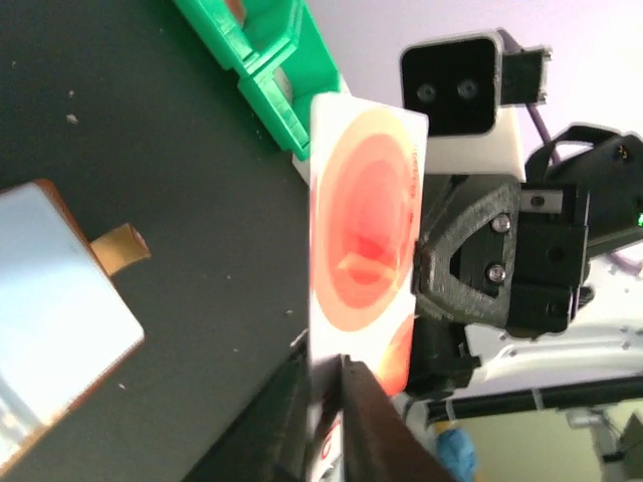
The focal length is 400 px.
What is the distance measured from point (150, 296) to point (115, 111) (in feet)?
0.423

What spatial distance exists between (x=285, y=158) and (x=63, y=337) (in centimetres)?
36.4

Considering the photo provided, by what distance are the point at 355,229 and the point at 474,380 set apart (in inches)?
15.39

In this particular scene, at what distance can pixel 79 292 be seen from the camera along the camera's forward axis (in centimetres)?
19.4

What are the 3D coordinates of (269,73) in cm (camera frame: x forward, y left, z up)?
(41.1, 5.5, 17.8)

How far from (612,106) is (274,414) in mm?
755

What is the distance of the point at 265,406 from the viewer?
0.222ft

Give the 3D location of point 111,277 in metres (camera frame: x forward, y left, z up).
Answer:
(0.230, 0.124, -0.020)

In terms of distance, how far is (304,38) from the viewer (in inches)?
20.94

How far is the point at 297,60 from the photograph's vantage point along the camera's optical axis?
555mm

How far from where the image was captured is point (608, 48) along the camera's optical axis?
1.962ft

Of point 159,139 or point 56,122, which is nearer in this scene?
point 56,122

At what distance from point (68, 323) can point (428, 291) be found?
170 mm

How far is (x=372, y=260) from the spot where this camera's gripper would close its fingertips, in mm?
31

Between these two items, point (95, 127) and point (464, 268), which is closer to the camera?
point (464, 268)

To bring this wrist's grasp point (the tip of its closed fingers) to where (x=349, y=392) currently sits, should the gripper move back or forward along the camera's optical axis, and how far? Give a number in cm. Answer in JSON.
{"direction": "back", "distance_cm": 2.2}

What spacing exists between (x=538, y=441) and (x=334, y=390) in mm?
2779

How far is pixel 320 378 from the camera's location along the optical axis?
0.291 ft

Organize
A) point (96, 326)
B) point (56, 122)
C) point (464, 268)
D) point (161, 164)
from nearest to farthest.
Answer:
point (464, 268) < point (96, 326) < point (56, 122) < point (161, 164)

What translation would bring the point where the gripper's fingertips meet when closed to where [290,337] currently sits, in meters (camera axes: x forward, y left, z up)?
(0.301, 0.032, -0.062)

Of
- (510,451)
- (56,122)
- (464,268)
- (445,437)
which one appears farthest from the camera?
(510,451)

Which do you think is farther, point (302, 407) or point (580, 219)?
point (580, 219)

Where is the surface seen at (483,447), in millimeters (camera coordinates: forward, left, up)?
(2403, -998, -1258)

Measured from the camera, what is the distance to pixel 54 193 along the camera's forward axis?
20.2 centimetres

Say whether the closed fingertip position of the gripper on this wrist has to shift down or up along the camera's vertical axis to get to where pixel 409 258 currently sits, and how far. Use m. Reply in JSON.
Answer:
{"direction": "up", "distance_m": 0.029}

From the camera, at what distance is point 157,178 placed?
0.939 feet

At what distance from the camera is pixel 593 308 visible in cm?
30.7
